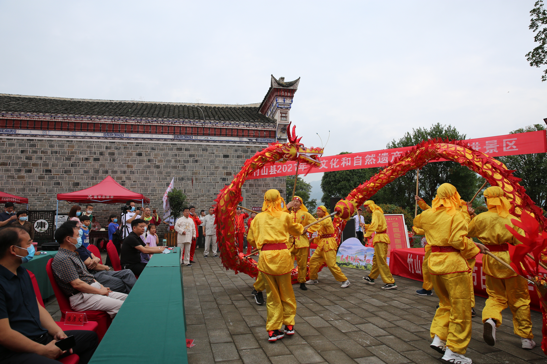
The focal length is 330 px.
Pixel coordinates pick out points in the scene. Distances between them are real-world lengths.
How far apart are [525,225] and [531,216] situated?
63 centimetres

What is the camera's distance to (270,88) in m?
13.5

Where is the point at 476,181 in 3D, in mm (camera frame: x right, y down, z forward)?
(15538, -54, 25234)

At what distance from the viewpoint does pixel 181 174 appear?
13102 mm

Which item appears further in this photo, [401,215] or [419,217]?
[401,215]

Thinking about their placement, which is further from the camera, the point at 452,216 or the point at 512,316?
the point at 512,316

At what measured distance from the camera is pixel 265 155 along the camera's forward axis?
5.48m

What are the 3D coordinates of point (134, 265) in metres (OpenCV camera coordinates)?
(-2.17, 1.30, 5.16)

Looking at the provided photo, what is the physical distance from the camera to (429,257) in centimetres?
404

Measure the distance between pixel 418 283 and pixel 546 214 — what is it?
17.5 ft

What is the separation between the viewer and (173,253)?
5.65 meters

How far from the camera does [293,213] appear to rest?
20.6 ft

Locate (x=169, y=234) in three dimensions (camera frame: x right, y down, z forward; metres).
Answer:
(-3.49, 1.77, 11.09)

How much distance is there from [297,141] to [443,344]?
3.52m

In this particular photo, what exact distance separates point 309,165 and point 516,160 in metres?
25.4

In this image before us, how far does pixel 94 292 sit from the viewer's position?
3.32m

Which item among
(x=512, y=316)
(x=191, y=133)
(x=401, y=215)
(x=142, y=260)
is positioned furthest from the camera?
(x=191, y=133)

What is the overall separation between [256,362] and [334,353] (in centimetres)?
81

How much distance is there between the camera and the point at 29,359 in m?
2.02

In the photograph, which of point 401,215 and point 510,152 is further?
point 401,215

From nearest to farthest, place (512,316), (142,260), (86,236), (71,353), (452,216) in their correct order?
1. (71,353)
2. (452,216)
3. (512,316)
4. (142,260)
5. (86,236)

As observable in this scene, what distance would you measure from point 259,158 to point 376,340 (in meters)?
3.14

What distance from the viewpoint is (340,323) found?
14.0 feet
